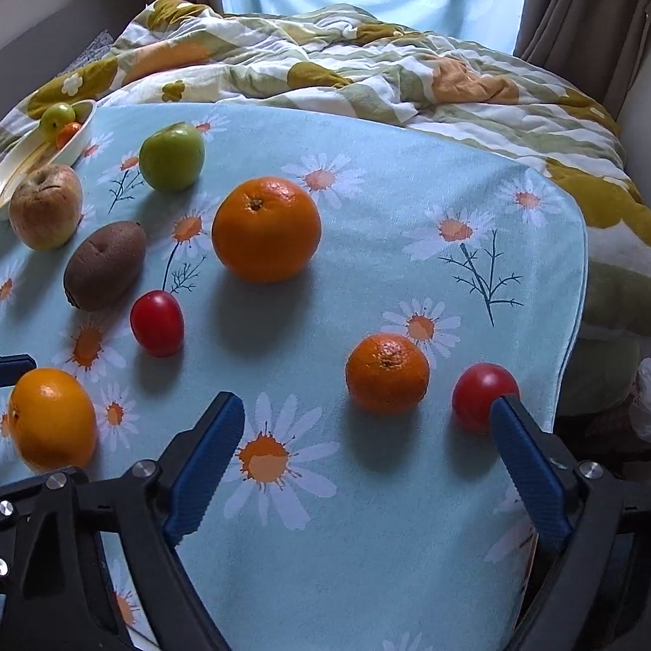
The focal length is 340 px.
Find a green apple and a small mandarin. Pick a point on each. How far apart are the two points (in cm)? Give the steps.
Green apple: pixel (171, 155), depth ~ 18.9 cm
Small mandarin: pixel (388, 372), depth ~ 13.4 cm
Gap across the image ~ 18.9 cm
Depth gap = 18.9 - 13.4 = 5.5 cm
Straight-line distance = sqrt(gap across the image**2 + depth gap**2) = sqrt(18.9**2 + 5.5**2) = 19.7 cm
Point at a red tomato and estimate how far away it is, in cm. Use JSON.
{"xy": [481, 391], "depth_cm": 13.9}
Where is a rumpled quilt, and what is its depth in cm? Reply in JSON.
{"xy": [364, 65], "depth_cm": 71.5}
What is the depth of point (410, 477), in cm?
14.0
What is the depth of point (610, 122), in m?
0.67
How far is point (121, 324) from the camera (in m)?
0.17
